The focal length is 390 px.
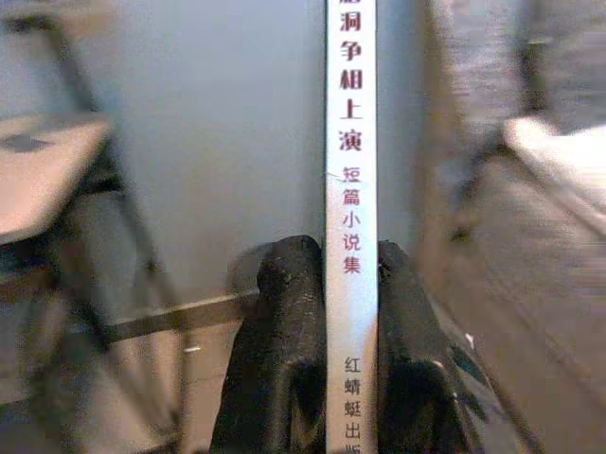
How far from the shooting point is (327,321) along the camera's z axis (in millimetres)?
69

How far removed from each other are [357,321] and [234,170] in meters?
0.811

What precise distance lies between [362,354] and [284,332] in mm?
16

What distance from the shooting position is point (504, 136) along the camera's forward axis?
690 millimetres

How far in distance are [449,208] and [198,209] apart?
0.560 m

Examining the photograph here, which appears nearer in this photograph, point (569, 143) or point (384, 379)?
point (384, 379)

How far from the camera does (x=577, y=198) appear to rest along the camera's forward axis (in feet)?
1.825

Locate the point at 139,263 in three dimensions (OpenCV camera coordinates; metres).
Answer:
(-0.396, 0.082, 0.894)

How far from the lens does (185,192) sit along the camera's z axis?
84.7 centimetres

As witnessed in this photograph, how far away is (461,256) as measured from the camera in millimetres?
864

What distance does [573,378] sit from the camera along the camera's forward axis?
595mm

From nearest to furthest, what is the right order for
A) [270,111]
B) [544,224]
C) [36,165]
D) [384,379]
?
[384,379] < [36,165] < [544,224] < [270,111]

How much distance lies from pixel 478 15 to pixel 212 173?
1.908 feet

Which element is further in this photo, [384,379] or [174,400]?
[174,400]

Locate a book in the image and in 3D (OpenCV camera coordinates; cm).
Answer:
(349, 189), at (0.7, -0.7, 7.0)

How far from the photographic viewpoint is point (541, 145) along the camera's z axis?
63.7cm

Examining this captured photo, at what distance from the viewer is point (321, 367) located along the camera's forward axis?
6.1cm

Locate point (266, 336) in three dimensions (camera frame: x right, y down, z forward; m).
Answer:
(-0.007, 0.017, 0.062)
